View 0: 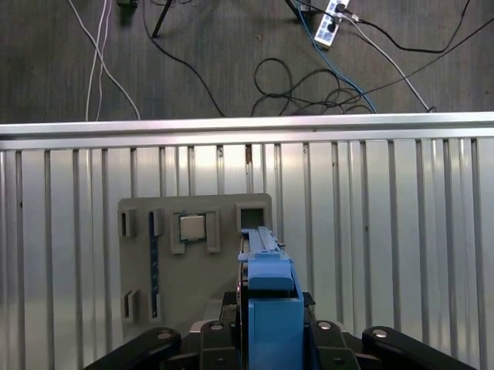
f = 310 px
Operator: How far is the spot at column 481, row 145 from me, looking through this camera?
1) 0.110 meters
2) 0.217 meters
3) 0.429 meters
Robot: 3) 0.429 meters
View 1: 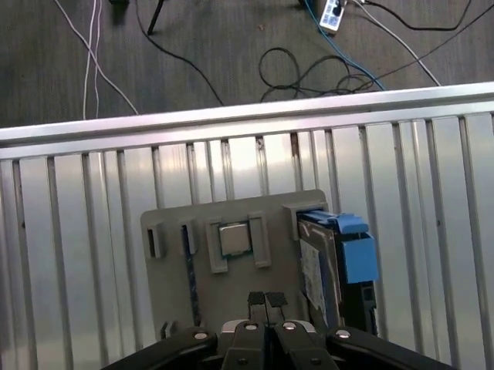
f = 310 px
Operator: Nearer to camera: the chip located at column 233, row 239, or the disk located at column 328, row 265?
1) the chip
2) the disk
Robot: 2) the disk
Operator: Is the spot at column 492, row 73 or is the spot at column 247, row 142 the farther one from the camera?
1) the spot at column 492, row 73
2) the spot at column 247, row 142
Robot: 1) the spot at column 492, row 73
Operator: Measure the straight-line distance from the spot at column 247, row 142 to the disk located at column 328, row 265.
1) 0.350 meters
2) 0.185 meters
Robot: 2) 0.185 meters
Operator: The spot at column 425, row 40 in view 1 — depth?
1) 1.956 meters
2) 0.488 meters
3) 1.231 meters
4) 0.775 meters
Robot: 3) 1.231 meters
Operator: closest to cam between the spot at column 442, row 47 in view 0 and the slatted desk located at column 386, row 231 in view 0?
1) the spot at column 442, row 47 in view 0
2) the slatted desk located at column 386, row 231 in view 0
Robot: 2) the slatted desk located at column 386, row 231 in view 0
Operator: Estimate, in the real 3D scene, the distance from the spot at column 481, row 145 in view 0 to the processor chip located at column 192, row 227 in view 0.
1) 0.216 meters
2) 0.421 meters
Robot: 2) 0.421 meters
